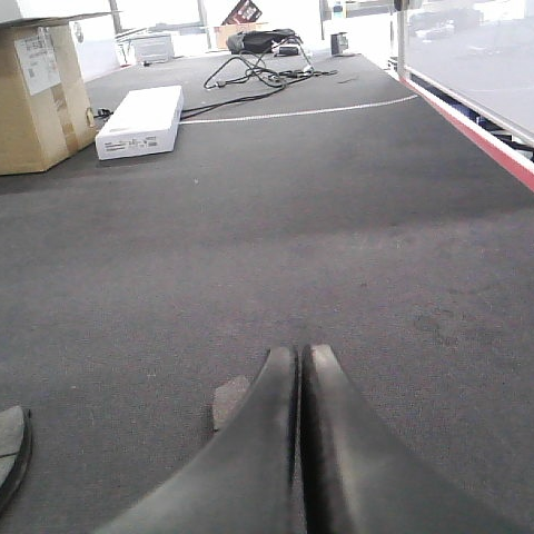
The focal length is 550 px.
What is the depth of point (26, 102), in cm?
95.7
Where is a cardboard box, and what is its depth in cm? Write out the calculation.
Position in the image: (17, 114)
Endpoints: (10, 28), (20, 172)
Span in pixels = √((20 - 10)² + (172 - 28)²) = 144 px
Actual span ≈ 24.6 cm
Distance from the camera = focal length × actual span / span in pixels = 550 × 24.6 / 144 = 94.0 cm
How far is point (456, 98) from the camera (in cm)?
118.2
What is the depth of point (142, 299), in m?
0.531
